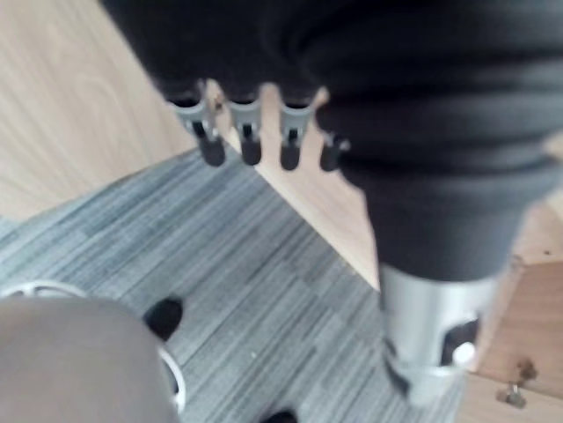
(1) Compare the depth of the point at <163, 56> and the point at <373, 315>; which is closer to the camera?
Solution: point at <163, 56>
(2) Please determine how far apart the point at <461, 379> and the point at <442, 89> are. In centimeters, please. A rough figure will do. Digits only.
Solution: 83
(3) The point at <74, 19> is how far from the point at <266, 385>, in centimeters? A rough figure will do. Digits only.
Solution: 63
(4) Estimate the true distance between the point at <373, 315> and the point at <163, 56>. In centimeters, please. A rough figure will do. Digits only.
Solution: 70
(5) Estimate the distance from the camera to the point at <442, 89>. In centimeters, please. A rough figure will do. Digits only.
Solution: 4
